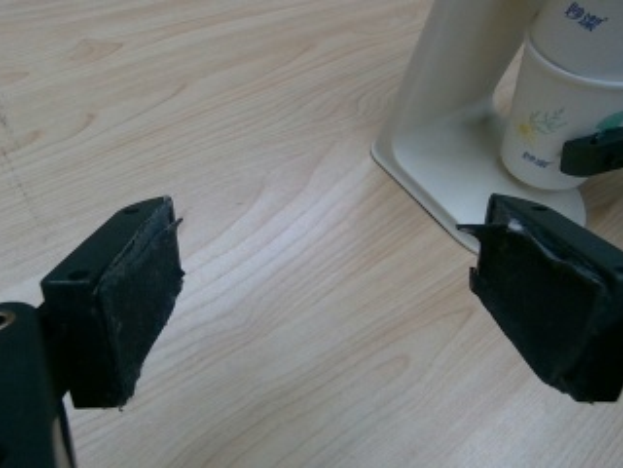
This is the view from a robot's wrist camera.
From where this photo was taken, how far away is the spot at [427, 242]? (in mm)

Around 250 mm.

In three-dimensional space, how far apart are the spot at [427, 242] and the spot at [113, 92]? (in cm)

My estimate is 22.5 cm.

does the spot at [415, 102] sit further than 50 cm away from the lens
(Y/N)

N

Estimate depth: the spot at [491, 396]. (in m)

Maybe 0.205 m.

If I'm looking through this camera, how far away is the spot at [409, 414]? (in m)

0.194 m.

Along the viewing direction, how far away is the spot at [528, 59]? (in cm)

21.5 cm, roughly.

